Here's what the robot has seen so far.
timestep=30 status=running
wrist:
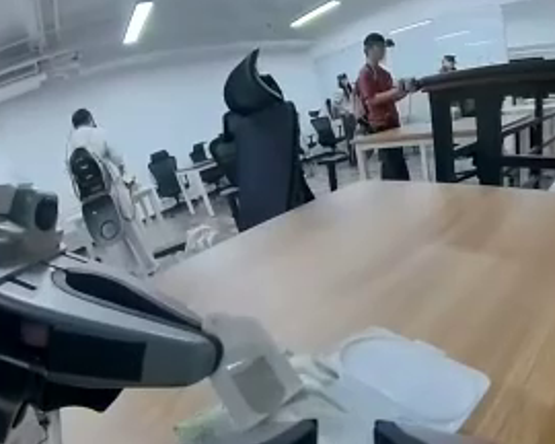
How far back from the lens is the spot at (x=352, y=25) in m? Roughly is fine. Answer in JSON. {"value_m": 5.2}
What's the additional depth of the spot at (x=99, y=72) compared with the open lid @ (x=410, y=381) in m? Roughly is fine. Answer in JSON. {"value_m": 4.9}
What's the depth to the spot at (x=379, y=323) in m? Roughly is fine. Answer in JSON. {"value_m": 0.3}
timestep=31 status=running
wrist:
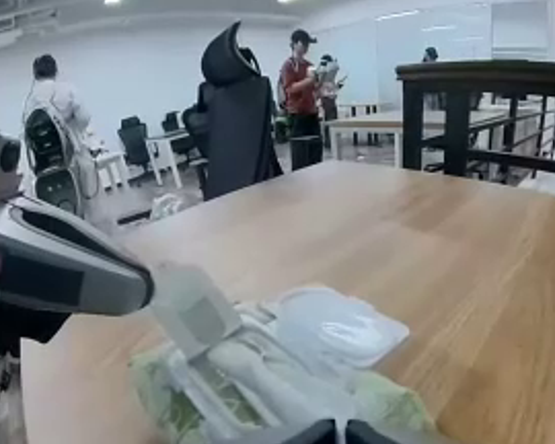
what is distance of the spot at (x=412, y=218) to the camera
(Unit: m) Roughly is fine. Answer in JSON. {"value_m": 0.5}
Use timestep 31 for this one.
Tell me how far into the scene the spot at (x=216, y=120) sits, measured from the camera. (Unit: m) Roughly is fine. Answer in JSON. {"value_m": 1.2}
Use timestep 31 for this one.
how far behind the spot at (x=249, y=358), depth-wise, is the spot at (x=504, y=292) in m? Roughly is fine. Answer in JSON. {"value_m": 0.1}
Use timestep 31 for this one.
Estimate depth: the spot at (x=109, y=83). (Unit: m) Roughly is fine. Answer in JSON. {"value_m": 5.1}
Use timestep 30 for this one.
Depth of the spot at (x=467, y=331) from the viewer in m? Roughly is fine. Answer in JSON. {"value_m": 0.2}
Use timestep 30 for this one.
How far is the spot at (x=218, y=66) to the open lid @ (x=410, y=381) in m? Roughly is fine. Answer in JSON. {"value_m": 6.6}
